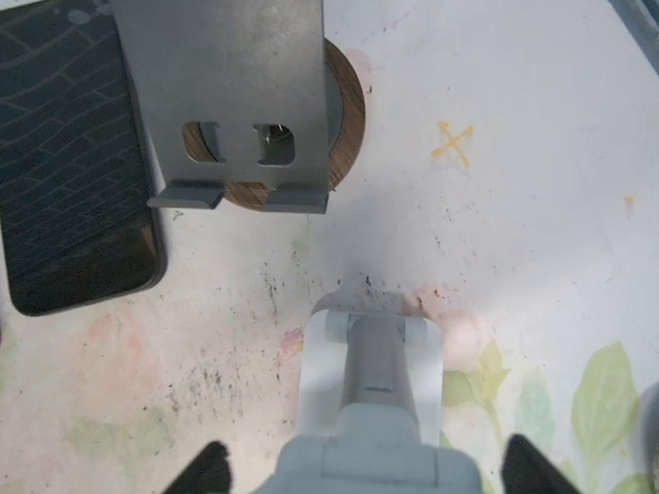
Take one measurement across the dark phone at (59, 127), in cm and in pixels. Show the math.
Real span ≈ 14.7 cm
Endpoints: (37, 3), (91, 301)
Apparent span = √((91 - 37)² + (301 - 3)²) = 303 px
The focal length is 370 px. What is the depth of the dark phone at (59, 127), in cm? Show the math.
Distance from the camera = focal length · real span / apparent span = 370 · 14.7 / 303 = 18.0 cm
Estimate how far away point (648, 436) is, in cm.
18.0
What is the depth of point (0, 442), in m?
0.17
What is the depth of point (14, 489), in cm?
16.9
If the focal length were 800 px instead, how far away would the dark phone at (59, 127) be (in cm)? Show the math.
Distance from the camera = focal length · real span / apparent span = 800 · 14.7 / 303 = 38.8 cm
